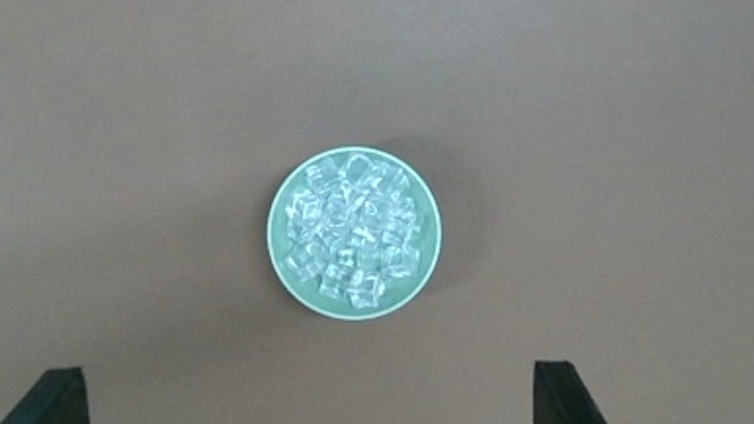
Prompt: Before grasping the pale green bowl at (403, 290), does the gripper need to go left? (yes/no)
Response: no

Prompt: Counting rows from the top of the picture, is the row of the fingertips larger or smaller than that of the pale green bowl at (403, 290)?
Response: larger

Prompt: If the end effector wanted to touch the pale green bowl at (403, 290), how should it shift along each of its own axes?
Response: right: 47 millimeters, then down: 136 millimeters, then forward: 415 millimeters

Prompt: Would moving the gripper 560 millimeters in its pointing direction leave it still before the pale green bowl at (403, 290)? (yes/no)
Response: no

